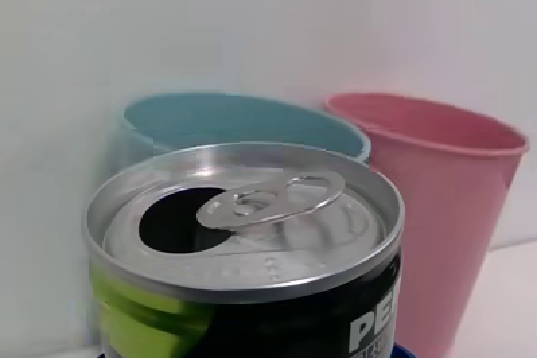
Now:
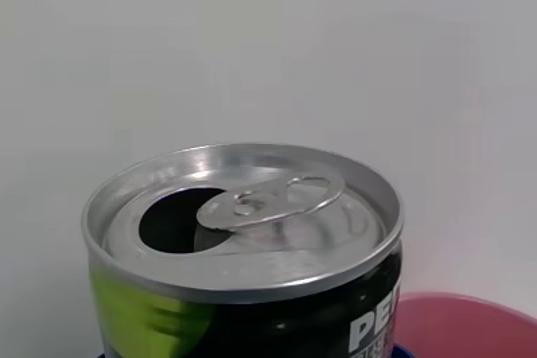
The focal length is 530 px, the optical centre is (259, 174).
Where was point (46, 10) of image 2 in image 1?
out of view
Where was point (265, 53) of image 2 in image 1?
out of view
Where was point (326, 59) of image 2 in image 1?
out of view
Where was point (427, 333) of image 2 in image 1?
[397, 123]
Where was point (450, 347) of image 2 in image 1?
[415, 138]
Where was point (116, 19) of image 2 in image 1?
out of view
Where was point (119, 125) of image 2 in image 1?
out of view
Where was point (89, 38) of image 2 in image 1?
out of view
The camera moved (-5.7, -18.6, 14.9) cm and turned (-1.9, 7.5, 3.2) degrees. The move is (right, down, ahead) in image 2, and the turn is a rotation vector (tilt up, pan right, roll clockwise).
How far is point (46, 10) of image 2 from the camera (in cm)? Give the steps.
In image 1: out of view, so can't triangulate
Depth by eye ≈ 16.2 cm
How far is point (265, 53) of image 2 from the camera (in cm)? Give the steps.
In image 1: out of view, so can't triangulate
Depth by eye ≈ 21.9 cm
